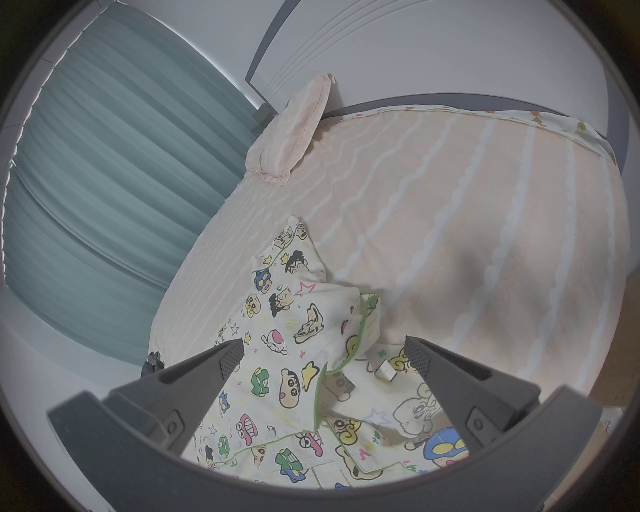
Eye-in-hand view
Depth of the spot at pixel (418, 132) from the viewer?
=> The camera is 10.8 inches from the spot at pixel (418, 132).
camera to the spot at pixel (380, 407) longer than camera to the spot at pixel (233, 124)?
=> No.
Would the spot at pixel (387, 307) be more than 3 inches from the camera in this shot?
=> Yes.
Give the depth of the spot at pixel (415, 266) relative to the camera.
=> The spot at pixel (415, 266) sits about 7.1 inches away.
distance from the spot at pixel (475, 234) to the spot at pixel (387, 307)?
=> Looks like 5.1 inches.
